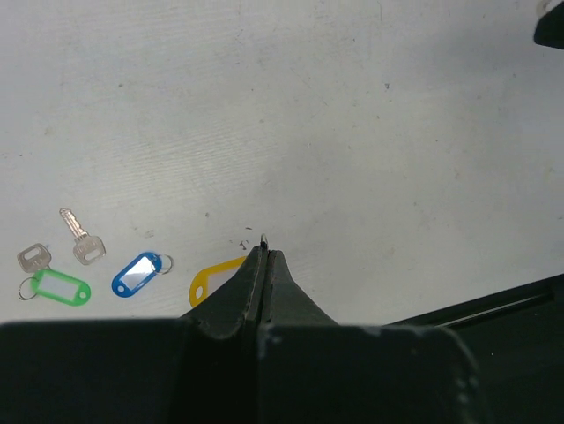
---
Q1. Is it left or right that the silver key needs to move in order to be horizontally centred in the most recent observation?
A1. right

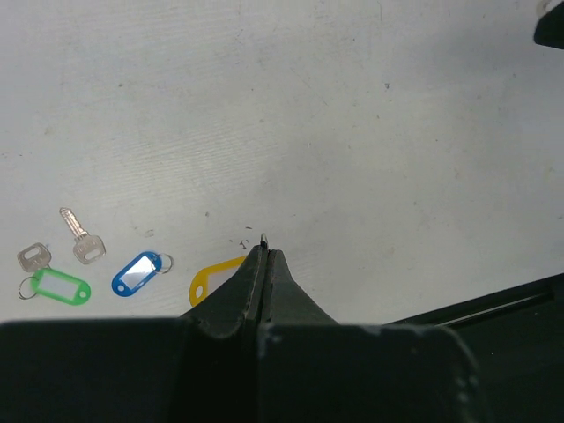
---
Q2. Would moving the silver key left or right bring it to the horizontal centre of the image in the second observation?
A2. right

